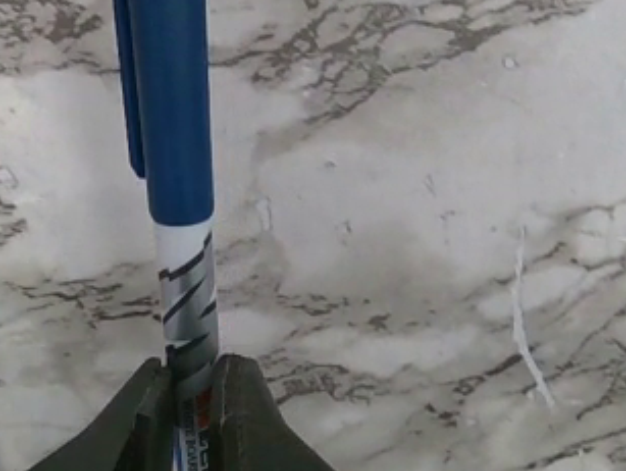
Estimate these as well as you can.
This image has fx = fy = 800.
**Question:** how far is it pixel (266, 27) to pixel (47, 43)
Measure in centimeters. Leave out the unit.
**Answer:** 4.2

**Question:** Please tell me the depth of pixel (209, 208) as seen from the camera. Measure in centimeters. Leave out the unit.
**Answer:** 13.1

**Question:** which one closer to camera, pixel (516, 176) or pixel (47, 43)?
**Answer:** pixel (47, 43)

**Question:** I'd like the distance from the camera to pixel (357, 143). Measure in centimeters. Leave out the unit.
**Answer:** 16.6

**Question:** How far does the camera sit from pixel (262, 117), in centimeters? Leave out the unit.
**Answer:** 16.1

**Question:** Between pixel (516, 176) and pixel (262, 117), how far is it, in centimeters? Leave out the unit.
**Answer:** 5.6

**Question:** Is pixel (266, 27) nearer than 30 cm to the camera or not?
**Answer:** yes

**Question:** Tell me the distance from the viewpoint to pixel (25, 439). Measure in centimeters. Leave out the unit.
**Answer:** 16.2

